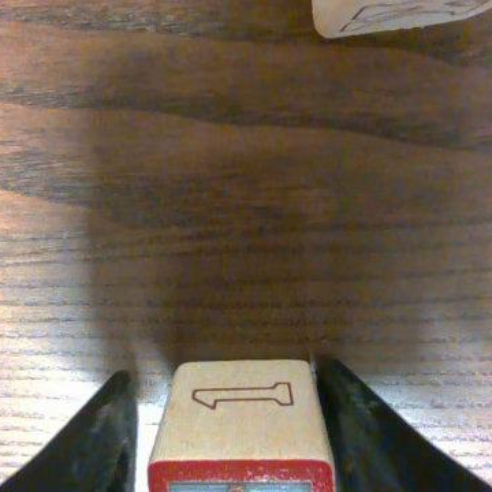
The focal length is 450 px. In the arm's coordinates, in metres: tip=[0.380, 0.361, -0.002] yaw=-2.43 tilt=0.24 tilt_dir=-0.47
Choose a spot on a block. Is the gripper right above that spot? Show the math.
Block: pixel (242, 442)
Spot straight below the gripper: (217, 407)
Gap right in the image ≈ 0.006 m
Gap up in the image ≈ 0.005 m (as if seen from straight overhead; perspective puts the point's pixel below the landing spot)
Image right, in the arm's axes = (cos(yaw), sin(yaw)) = (cos(-2.43), sin(-2.43)) = (-0.757, -0.653)
Image up, in the arm's axes = (-sin(yaw), cos(yaw)) = (0.653, -0.757)
Move = gap right · image right + gap up · image up = 0.006 · (-0.757, -0.653) + 0.005 · (0.653, -0.757) = (-0.001, -0.008) m
Goal = tip + move = (0.380, 0.361) + (-0.001, -0.008) = (0.379, 0.353) m
Distance to move = √((-0.001)² + (-0.008)²) = 0.008 m
Lined up (within 0.02 m)? 0.008 < 0.02, so yes
